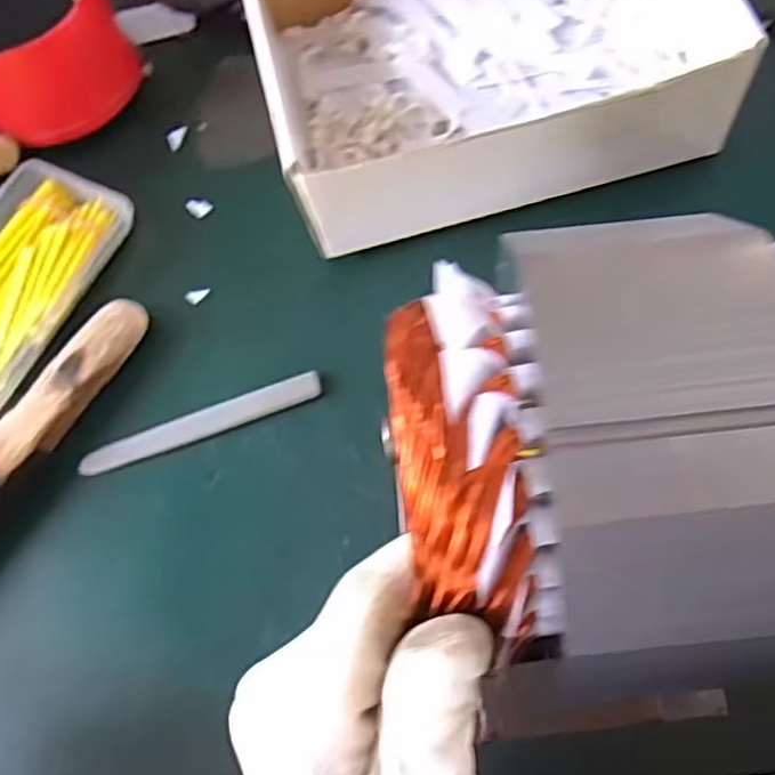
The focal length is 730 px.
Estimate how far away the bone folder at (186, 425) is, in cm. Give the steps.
Edges: (78, 472), (321, 381)
True size ≈ 14.1 cm
Size in the image = √((321 − 78)² + (472 − 381)²) = 259 px
Distance = focal length × true size / size in the image = 730 × 14.1 / 259 = 39.7 cm
